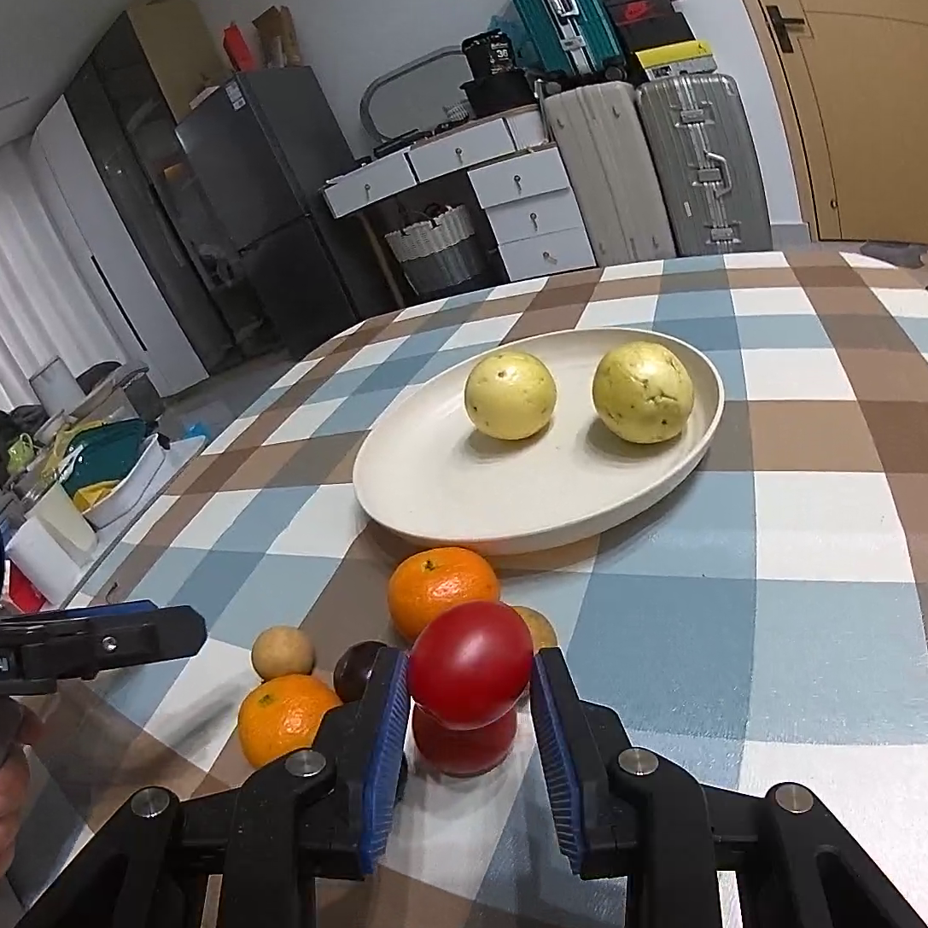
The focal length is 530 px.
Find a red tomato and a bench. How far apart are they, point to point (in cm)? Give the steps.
Red tomato: at (470, 665), depth ≈ 11.1 cm
Bench: at (870, 543), depth ≈ 15.9 cm
Difference across the image ≈ 15.7 cm
Depth difference = 15.9 − 11.1 = 4.8 cm
Distance = √(difference across the image² + depth difference²) = √(15.7² + 4.8²) = 16.4 cm
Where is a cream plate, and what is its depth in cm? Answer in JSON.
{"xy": [443, 492], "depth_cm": 27.6}
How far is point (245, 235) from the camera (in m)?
2.13
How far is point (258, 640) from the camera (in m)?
0.21
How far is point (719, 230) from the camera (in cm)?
143.9
